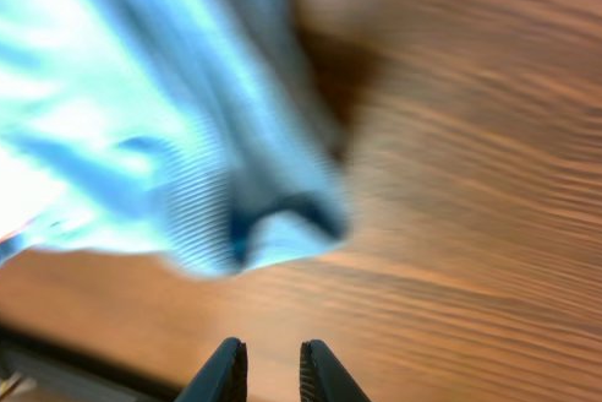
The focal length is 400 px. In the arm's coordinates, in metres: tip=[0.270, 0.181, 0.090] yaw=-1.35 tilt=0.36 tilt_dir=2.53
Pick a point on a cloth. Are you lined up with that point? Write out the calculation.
Cloth: pixel (108, 124)
Going straight down, the gripper lands at: (334, 162)
Gap right in the image ≈ -0.096 m
Gap up in the image ≈ 0.012 m
Image right, in the arm's axes = (cos(yaw), sin(yaw)) = (cos(-1.35), sin(-1.35)) = (0.219, -0.976)
Image up, in the arm's axes = (-sin(yaw), cos(yaw)) = (0.976, 0.219)
Move = gap right * image right + gap up * image up = -0.096 * (0.219, -0.976) + 0.012 * (0.976, 0.219) = (-0.009, 0.096) m
Goal = tip + move = (0.270, 0.181) + (-0.009, 0.096) = (0.261, 0.277) m
Distance to move = sqrt((-0.009)^2 + 0.096^2) = 0.096 m
Lined up (within 0.02 m)? 0.096 >= 0.02, so no
